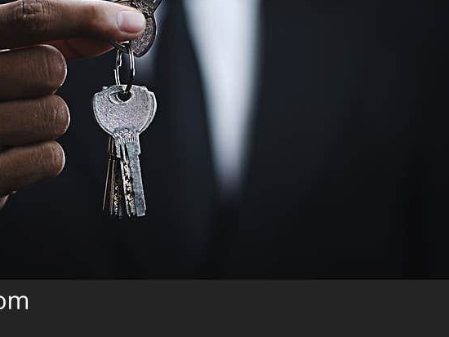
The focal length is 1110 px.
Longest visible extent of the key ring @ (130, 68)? 2.6 centimeters.
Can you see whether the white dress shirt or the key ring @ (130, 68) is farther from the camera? The white dress shirt.
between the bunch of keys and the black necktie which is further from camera The black necktie.
